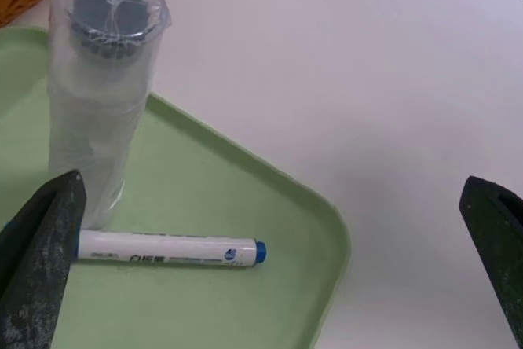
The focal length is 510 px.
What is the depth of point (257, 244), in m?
0.298
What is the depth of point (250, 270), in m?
0.303
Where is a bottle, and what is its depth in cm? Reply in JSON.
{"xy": [109, 21], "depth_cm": 16.3}
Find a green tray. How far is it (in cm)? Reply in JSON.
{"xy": [182, 346], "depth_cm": 27.1}
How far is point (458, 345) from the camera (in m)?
0.323
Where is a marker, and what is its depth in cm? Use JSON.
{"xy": [129, 247], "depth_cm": 27.3}
